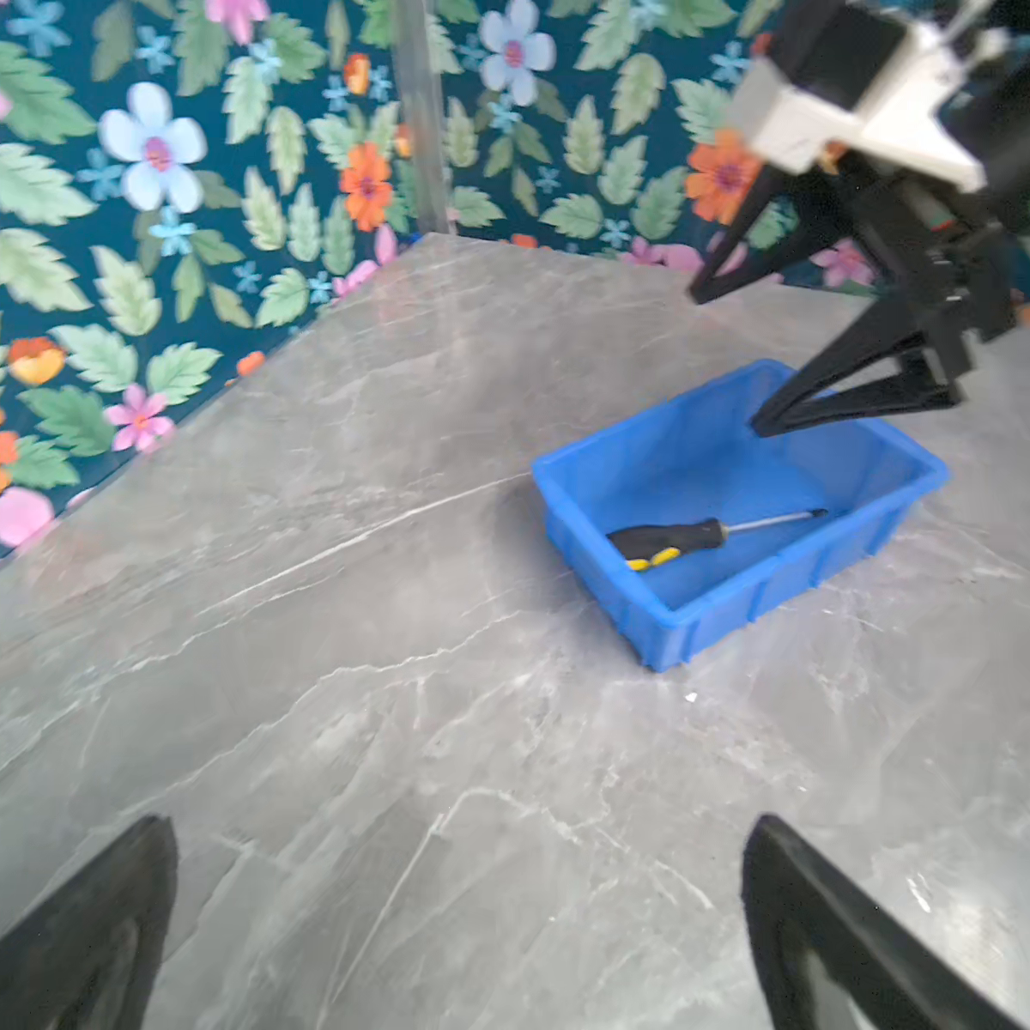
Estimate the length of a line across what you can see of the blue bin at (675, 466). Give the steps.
True size ~ 14.3 cm
Opposite edges: (685, 394), (800, 593)
Size in pixels = sqrt((800 - 685)**2 + (593 - 394)**2) = 230 px
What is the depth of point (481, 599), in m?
0.369
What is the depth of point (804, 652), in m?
0.320
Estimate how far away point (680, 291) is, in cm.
59.1
